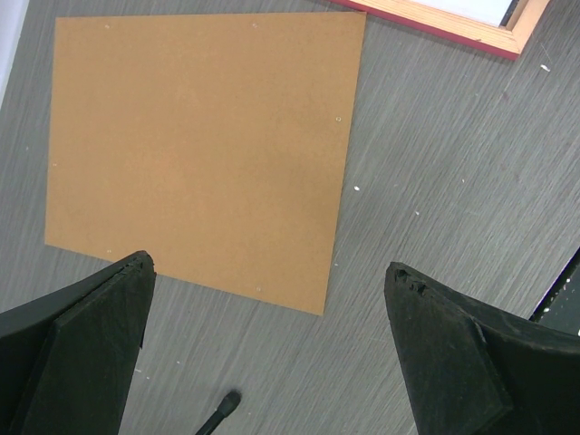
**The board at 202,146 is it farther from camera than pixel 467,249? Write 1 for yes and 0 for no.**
1

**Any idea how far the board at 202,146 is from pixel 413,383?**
37.8 cm

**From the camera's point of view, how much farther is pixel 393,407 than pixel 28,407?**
32.8 cm

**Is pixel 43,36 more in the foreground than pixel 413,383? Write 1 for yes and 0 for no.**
0

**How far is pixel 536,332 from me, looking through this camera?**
8.0 cm

